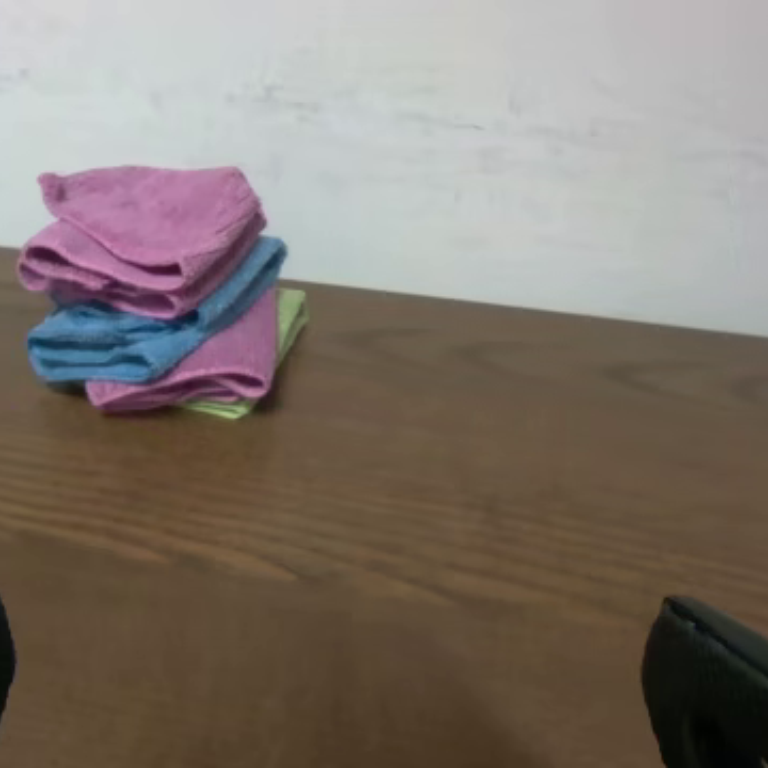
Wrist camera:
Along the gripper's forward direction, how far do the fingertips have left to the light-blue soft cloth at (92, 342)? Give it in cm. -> 30.4 cm.
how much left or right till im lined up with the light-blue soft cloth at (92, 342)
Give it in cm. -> Left: 13.4 cm.
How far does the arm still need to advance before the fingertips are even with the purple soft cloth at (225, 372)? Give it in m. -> 0.299 m.
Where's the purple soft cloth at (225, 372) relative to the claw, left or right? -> Left.
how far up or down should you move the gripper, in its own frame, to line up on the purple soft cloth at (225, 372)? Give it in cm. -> Down: 10.1 cm.
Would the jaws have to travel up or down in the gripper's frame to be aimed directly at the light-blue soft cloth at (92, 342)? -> Down.
